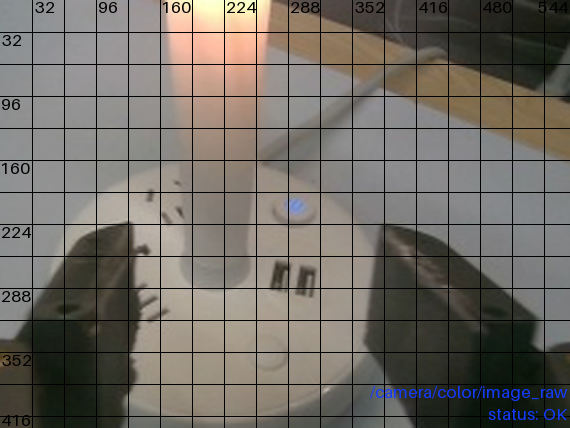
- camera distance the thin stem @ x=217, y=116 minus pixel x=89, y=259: 0.043 meters
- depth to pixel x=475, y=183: 0.277 meters
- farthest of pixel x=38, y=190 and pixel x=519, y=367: pixel x=38, y=190
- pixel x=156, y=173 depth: 0.213 meters
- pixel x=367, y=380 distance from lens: 0.173 meters
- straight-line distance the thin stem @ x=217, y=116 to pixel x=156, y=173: 0.091 meters
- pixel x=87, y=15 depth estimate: 0.365 meters
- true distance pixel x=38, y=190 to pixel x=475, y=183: 0.210 meters
